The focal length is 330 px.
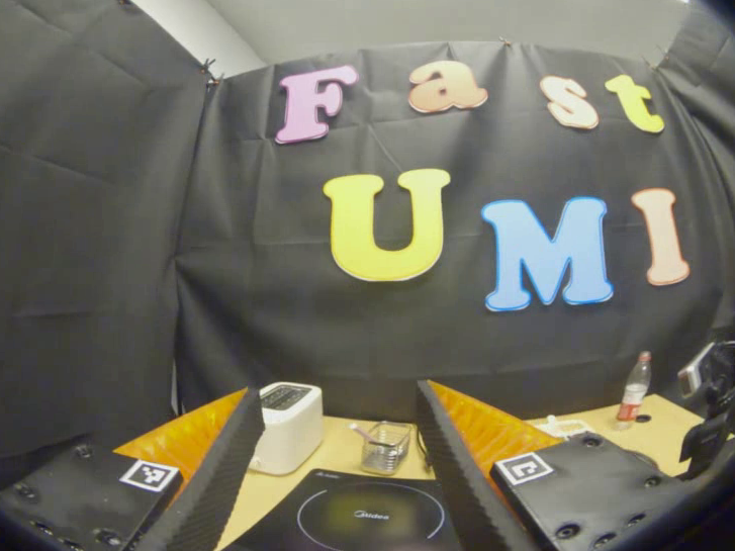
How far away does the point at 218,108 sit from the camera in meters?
1.05

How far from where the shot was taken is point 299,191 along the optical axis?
93.7 cm

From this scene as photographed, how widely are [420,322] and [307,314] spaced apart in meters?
0.31

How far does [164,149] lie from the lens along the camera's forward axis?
87.1 cm

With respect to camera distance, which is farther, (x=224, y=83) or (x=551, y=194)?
(x=224, y=83)

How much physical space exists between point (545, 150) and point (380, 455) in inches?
39.64

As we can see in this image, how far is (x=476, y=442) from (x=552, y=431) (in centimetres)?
78.5

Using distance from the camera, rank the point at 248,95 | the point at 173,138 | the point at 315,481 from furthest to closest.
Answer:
1. the point at 248,95
2. the point at 173,138
3. the point at 315,481

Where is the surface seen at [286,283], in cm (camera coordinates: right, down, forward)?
(-23.1, 2.8, 90.7)

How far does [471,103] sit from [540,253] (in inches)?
22.33

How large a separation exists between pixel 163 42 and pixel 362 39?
1.89 metres

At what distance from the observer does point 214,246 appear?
3.138 feet

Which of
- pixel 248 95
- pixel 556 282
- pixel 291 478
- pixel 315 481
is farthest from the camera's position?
pixel 248 95

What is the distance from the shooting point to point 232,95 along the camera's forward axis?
105.4 cm

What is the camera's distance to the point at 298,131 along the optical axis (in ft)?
3.17

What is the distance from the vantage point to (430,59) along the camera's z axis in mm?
909

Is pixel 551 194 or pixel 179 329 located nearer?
pixel 551 194

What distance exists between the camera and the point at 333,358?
2.850 ft

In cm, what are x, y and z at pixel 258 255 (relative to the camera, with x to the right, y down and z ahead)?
(-32.8, -6.7, 93.2)

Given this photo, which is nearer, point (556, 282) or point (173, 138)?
point (556, 282)

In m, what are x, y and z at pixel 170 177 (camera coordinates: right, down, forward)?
(-0.669, -0.374, 0.908)

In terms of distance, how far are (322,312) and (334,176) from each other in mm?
458

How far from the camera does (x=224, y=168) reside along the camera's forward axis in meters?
1.00
